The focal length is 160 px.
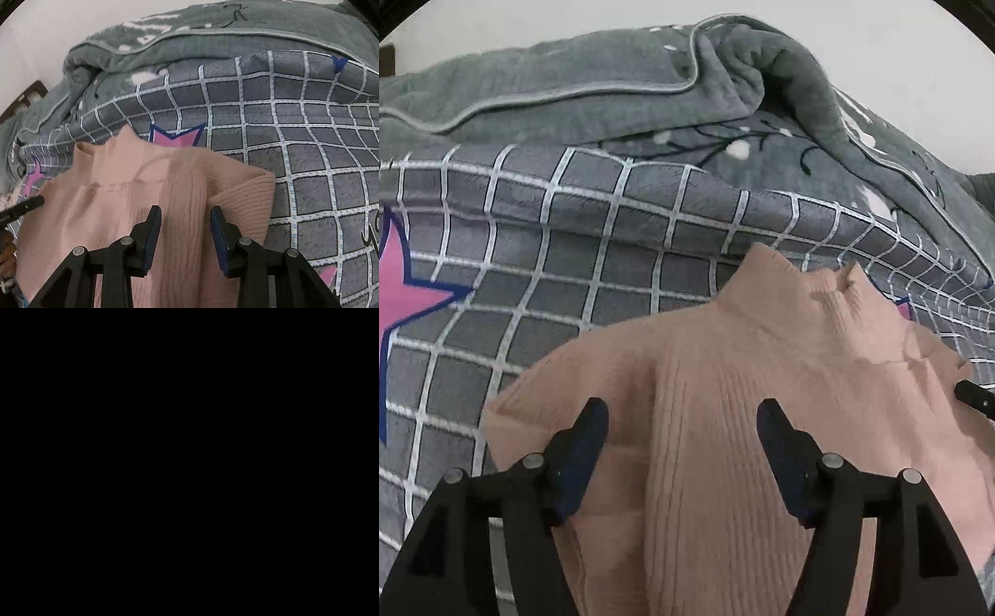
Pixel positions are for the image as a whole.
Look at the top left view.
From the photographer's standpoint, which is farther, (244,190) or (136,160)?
(136,160)

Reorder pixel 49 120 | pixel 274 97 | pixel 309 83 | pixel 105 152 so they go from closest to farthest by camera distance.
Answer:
pixel 309 83
pixel 274 97
pixel 105 152
pixel 49 120

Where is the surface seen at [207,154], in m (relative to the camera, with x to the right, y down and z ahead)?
(0.017, 0.000, 0.153)

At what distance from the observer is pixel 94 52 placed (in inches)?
8.63

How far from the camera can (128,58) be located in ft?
0.736

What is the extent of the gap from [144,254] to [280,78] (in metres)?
0.205

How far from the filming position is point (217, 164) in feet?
0.462

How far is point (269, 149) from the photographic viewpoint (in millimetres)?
153

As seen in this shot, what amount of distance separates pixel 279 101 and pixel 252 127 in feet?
0.180

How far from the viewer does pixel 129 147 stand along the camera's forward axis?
20.2cm

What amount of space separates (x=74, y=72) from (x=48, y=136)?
170mm

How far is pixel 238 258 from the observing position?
0.204 feet

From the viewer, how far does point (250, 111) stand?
19.2 cm

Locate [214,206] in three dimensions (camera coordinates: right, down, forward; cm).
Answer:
(1.7, 3.5, 10.7)

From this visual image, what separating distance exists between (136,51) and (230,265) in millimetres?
295

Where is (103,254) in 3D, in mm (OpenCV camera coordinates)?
(-43, 48, 61)

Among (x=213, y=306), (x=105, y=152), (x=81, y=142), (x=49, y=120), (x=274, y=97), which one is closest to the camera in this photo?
(x=213, y=306)

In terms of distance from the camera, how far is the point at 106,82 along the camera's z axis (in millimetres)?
241

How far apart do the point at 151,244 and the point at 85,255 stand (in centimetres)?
3.6

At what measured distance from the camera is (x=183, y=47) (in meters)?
0.186

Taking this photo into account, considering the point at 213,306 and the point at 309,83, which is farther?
the point at 309,83

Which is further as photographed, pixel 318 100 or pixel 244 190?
pixel 318 100

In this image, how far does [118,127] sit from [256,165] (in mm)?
212
